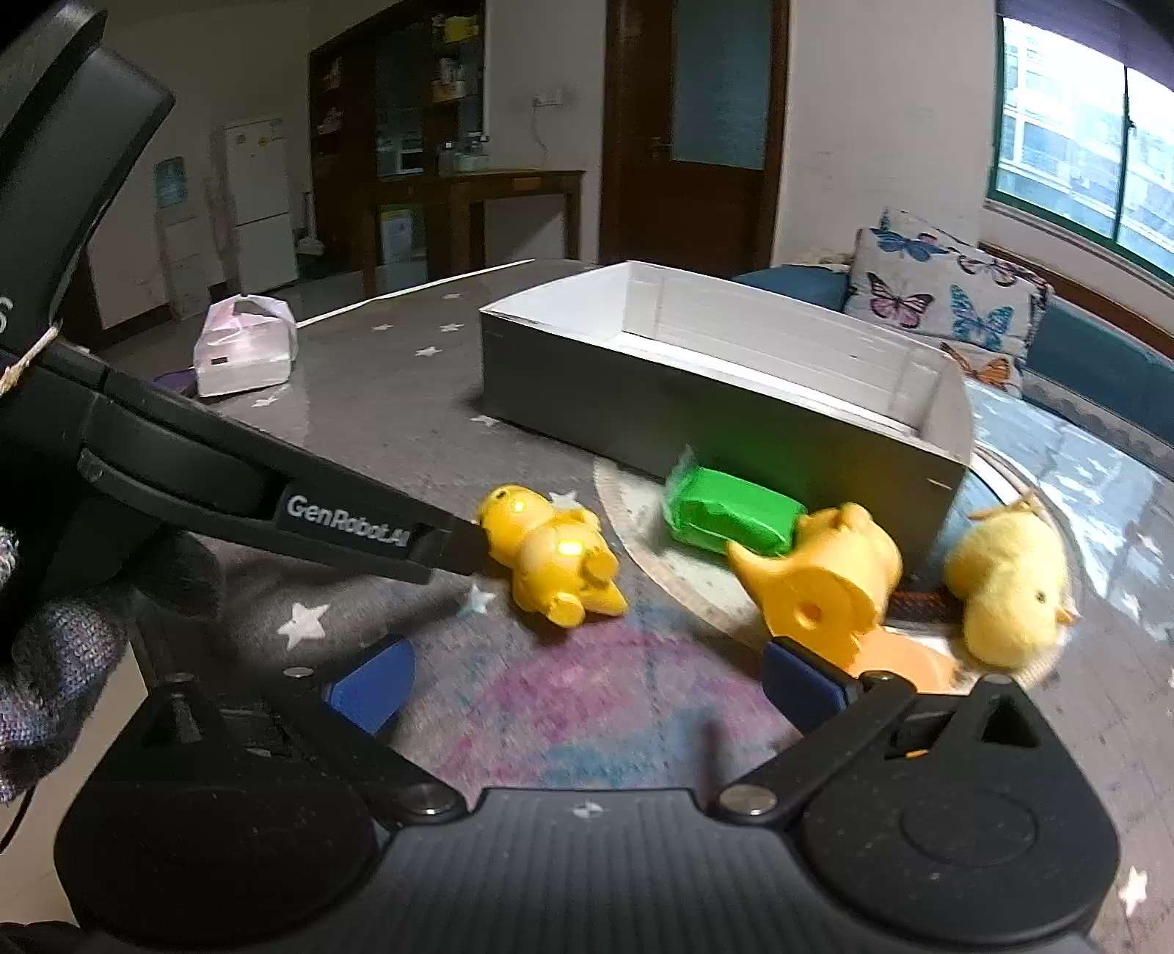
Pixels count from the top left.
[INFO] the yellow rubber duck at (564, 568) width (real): 3.5 cm
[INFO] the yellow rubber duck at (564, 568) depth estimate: 19.1 cm
